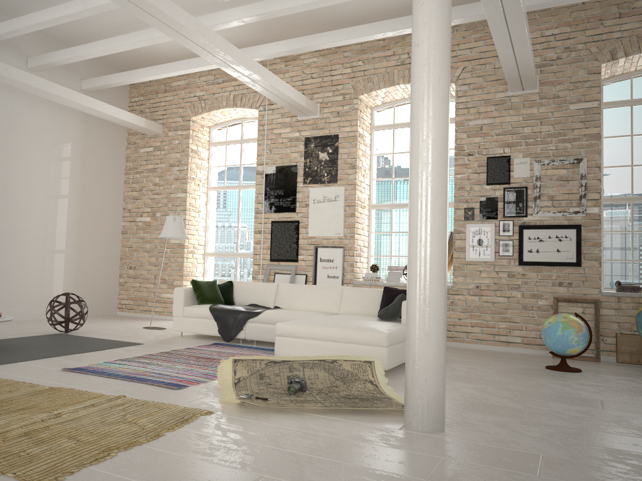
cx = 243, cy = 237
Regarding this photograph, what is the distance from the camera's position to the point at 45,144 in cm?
941

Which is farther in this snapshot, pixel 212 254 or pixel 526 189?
pixel 212 254

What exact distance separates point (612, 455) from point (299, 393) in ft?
6.54

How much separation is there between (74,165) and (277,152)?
143 inches

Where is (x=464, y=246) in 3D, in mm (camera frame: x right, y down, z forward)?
(3070, 123, 7766)

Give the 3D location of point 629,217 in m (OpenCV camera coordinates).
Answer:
(5.10, -0.27, 7.41)

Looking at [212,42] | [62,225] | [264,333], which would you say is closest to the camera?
[212,42]

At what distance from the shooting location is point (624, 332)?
22.2ft

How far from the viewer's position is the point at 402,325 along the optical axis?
5696 mm

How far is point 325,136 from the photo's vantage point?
8.94 metres

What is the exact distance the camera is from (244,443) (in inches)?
116

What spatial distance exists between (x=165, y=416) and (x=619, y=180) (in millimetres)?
7089

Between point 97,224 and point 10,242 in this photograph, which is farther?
point 97,224

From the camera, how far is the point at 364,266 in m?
8.97

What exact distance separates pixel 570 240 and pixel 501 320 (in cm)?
133

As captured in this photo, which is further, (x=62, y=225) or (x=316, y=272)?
(x=62, y=225)

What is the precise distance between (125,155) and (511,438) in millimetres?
9191

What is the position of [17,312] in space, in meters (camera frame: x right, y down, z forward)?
(-3.63, 1.19, 8.94)

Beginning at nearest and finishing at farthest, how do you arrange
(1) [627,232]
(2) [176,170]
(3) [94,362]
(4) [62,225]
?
(3) [94,362]
(1) [627,232]
(4) [62,225]
(2) [176,170]

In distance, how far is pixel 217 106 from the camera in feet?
33.0

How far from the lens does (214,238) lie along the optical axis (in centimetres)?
1072

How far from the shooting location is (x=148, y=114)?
10861mm

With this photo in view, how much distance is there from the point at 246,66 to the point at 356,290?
10.4 ft
